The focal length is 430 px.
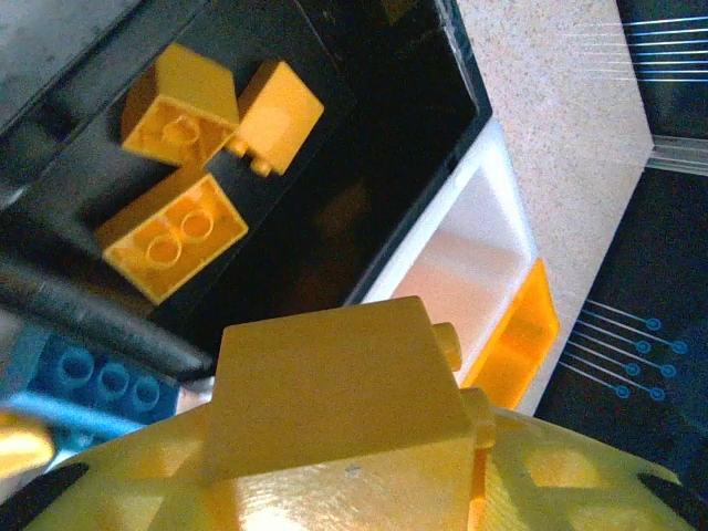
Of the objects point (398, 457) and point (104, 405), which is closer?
point (398, 457)

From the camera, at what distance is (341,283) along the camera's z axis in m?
0.18

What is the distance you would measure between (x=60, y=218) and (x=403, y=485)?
0.16m

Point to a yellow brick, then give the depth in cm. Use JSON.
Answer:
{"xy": [332, 387], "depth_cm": 7.0}

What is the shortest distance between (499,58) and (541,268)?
15.8cm

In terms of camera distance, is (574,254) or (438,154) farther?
(574,254)

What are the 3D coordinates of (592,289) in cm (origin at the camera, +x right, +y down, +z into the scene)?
(38.7, 4.0, 69.4)

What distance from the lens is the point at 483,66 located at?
307 millimetres

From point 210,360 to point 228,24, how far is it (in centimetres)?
14.0

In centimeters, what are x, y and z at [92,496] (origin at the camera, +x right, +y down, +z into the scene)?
(-3.5, 3.1, 5.8)

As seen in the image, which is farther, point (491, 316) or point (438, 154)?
point (491, 316)

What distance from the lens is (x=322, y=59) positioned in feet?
0.70

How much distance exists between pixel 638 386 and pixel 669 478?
692mm

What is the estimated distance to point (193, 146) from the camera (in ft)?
0.57

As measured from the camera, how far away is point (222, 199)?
172 millimetres

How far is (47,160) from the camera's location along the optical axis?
0.303ft

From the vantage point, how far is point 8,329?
0.530 feet

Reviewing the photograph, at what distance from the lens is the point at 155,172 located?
17.8 centimetres
